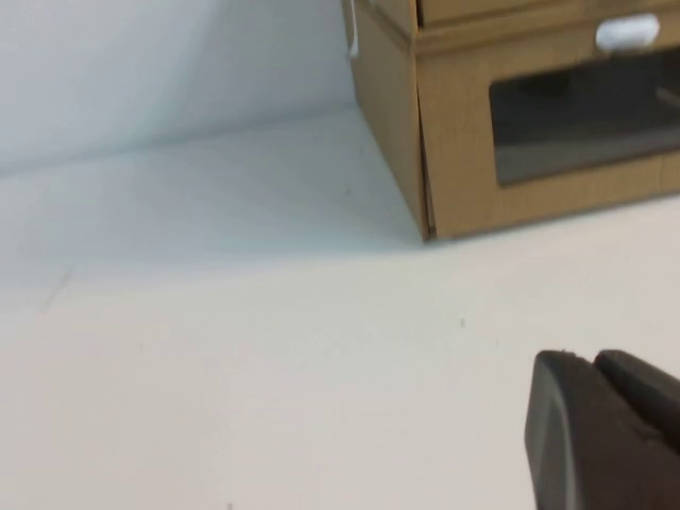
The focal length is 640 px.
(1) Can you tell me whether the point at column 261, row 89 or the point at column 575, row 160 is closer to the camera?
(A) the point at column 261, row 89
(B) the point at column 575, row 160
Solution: B
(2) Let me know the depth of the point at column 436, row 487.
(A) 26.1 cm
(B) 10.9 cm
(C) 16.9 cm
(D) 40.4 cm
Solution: A
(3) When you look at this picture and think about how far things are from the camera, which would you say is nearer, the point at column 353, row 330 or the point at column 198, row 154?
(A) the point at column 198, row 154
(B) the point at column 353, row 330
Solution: B
